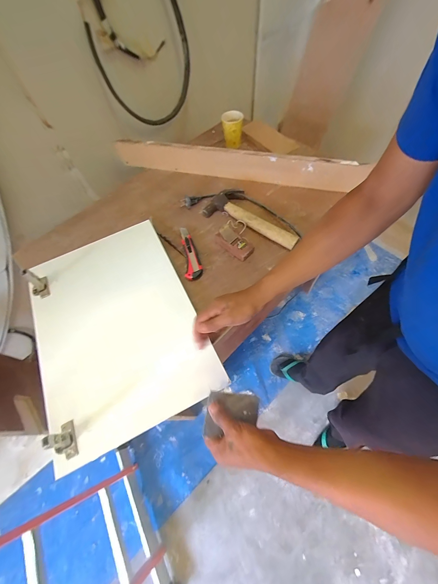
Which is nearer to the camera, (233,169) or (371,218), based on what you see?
(371,218)

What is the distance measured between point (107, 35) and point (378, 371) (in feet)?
3.643

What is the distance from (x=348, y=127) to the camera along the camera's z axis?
1.057 metres

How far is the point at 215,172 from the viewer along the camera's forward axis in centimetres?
77.6

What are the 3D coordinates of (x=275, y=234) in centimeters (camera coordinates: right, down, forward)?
(15.0, -15.2, 63.3)

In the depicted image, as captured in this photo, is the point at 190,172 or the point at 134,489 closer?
the point at 190,172

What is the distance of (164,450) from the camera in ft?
3.620

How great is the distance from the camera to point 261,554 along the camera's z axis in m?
0.920

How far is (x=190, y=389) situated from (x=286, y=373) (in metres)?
0.830

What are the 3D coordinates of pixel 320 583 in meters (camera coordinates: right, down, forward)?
(0.365, 1.047, 0.860)

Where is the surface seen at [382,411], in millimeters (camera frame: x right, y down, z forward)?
(385, 282, 565)

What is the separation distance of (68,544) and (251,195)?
1.524m

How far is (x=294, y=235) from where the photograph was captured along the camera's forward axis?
614 mm

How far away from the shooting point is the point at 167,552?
0.949m

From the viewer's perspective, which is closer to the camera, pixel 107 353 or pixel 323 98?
pixel 107 353

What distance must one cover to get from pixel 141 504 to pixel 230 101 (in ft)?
5.841

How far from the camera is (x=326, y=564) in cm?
90.3

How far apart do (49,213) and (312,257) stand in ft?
3.334

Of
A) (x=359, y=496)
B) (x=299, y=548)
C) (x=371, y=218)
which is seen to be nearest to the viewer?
(x=359, y=496)

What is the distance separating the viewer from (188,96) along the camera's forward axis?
0.879m

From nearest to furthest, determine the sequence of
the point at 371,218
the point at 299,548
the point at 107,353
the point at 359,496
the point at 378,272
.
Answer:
the point at 359,496, the point at 371,218, the point at 107,353, the point at 299,548, the point at 378,272

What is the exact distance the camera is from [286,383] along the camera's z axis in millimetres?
1181

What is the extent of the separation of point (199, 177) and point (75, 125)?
18.38 inches
